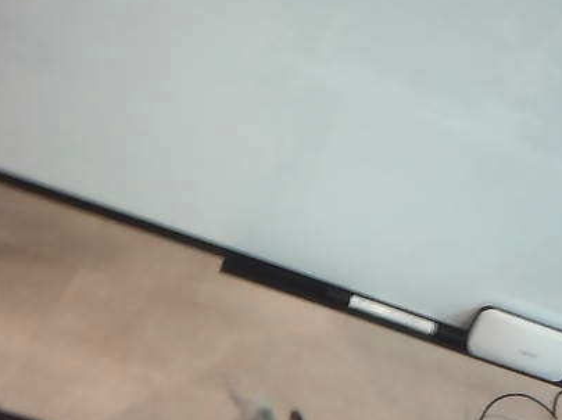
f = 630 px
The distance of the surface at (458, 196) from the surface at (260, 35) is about 27.3 centimetres.
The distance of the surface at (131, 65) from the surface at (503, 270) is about 46.6 centimetres.
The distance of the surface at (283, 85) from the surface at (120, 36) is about 16.7 centimetres.
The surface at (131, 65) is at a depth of 64.7 centimetres.
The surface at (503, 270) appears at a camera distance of 71.3 centimetres.
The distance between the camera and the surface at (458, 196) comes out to 67.6 centimetres.
